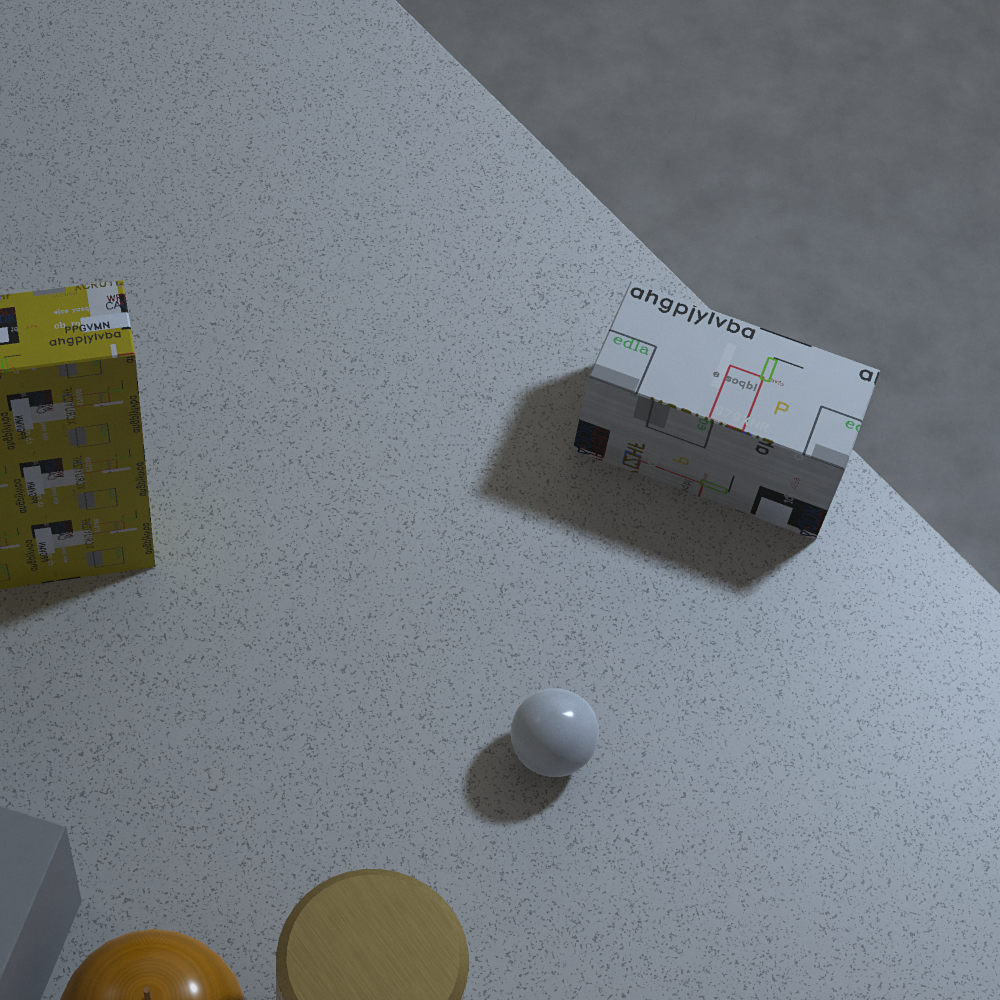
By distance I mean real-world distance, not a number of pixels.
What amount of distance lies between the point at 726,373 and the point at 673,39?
1.505 meters

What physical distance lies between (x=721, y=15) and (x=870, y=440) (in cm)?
57.3

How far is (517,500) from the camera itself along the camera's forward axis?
3.573 feet

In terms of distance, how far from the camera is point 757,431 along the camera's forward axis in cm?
104.2

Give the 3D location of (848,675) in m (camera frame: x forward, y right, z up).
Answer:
(1.055, 0.165, -0.083)

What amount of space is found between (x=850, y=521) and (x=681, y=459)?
93 millimetres

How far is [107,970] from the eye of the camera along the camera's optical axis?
2.900 ft

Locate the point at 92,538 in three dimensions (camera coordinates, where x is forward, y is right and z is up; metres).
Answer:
(1.018, -0.186, -0.018)

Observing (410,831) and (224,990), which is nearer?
(224,990)

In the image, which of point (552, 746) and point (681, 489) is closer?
point (552, 746)

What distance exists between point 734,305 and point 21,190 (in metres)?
1.249

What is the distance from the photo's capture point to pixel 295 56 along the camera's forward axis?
4.010ft

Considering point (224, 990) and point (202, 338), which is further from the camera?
point (202, 338)

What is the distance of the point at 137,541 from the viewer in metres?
1.029

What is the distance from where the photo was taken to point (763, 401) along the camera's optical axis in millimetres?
1051

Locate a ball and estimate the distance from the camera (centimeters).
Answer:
[554,732], 98.5 centimeters

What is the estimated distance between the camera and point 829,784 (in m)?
1.026

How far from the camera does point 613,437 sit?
3.555ft
